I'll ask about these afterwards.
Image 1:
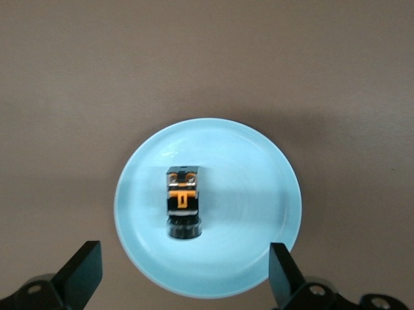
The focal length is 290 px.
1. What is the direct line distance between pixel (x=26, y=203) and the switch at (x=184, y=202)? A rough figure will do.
0.18 meters
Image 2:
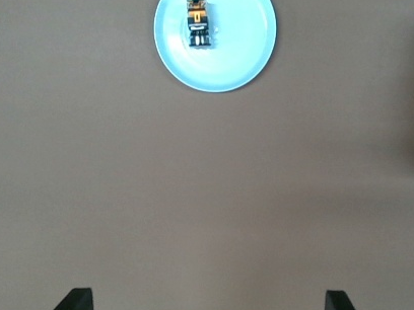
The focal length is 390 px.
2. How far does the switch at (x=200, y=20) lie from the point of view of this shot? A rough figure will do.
0.58 meters
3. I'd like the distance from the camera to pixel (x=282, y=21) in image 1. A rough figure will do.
0.28 meters
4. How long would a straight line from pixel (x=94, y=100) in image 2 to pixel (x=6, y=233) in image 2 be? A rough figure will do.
0.29 meters
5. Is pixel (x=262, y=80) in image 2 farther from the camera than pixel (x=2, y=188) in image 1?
yep
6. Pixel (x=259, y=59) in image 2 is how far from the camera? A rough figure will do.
0.60 meters
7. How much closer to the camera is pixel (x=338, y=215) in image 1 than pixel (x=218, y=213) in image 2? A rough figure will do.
0.37 meters
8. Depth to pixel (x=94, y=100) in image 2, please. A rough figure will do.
0.65 meters
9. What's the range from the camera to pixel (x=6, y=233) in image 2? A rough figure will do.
0.72 meters
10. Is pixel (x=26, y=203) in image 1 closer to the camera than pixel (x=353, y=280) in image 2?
yep
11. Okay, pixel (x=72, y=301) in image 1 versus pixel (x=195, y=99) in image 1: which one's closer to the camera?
pixel (x=72, y=301) in image 1
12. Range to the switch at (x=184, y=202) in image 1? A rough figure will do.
0.26 meters
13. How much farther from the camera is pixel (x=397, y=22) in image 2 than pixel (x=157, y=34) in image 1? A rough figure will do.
0.31 meters
